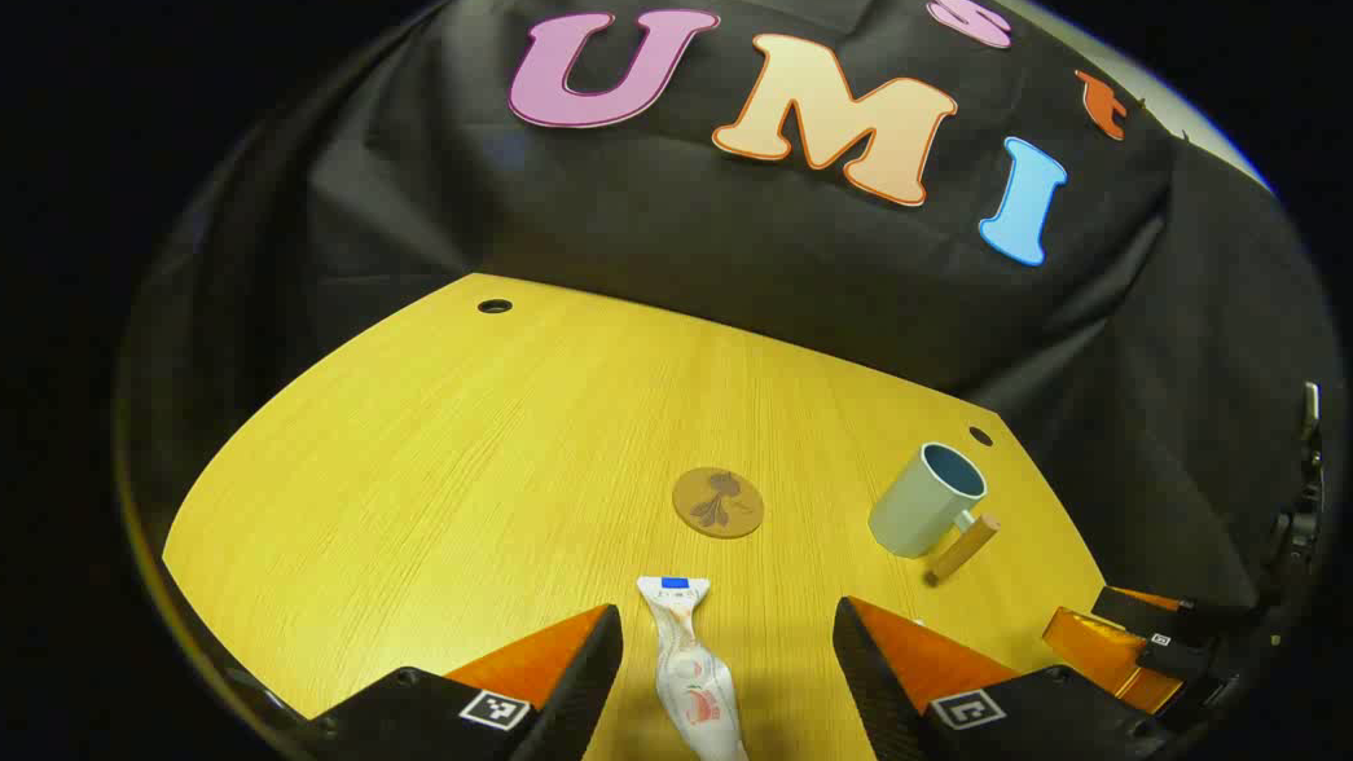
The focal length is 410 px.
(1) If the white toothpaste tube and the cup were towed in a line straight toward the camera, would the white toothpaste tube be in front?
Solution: yes
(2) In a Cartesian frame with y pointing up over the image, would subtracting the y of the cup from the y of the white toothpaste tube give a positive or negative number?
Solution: negative
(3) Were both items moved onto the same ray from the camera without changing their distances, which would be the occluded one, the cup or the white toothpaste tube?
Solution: the cup
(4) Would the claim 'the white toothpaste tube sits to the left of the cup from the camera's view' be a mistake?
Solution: no
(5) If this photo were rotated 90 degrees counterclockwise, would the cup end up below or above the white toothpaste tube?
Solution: above
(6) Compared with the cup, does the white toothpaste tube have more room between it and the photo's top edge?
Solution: yes
